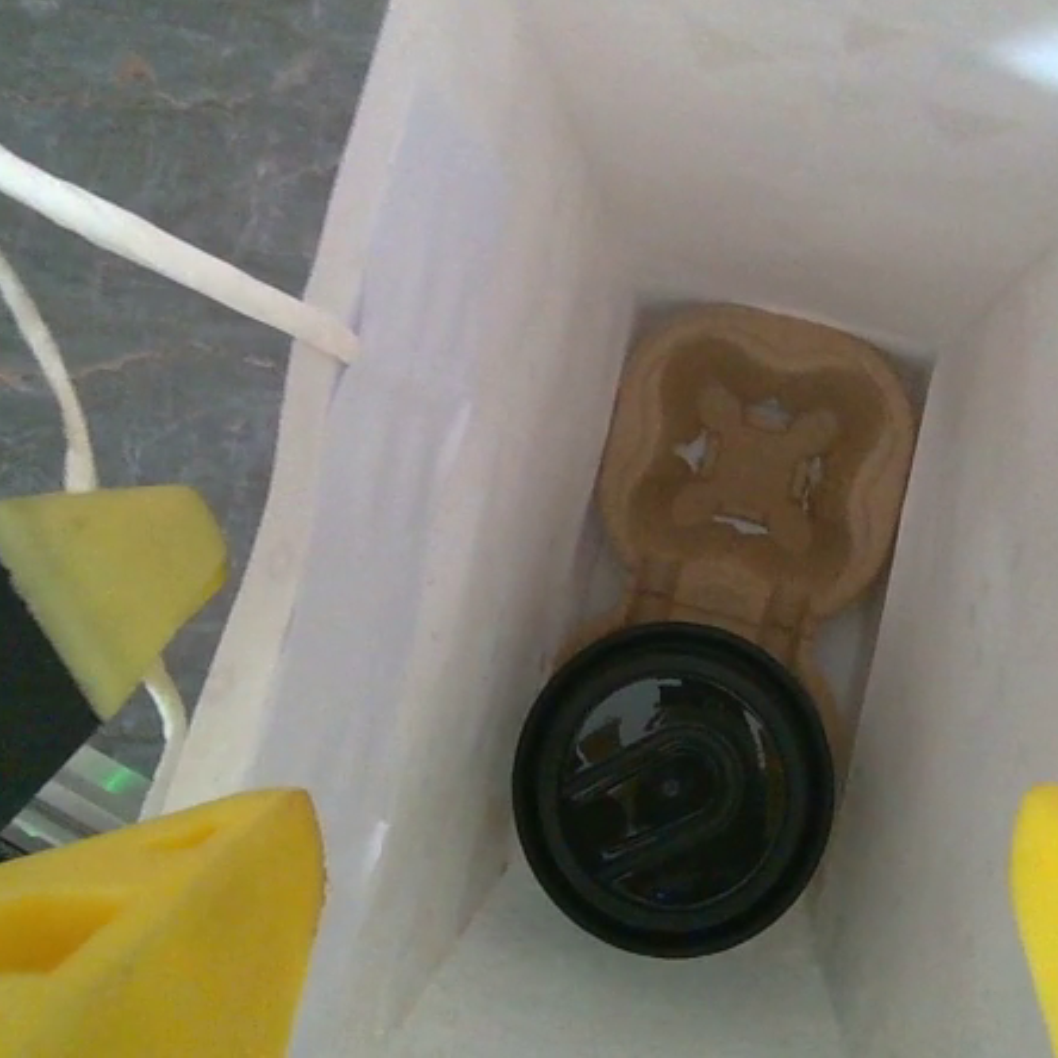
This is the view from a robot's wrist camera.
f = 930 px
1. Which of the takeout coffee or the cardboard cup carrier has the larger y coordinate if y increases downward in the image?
The takeout coffee
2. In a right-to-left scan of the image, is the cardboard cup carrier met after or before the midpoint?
Before
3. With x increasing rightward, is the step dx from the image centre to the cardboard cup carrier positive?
Yes
